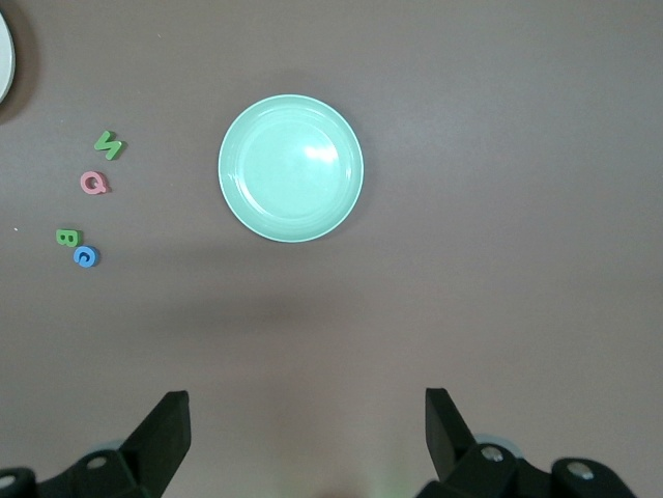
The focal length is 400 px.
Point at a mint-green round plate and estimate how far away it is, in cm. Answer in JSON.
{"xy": [291, 163], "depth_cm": 56.6}
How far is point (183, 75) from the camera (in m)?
0.55
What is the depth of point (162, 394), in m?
0.63
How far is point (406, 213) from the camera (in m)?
0.58
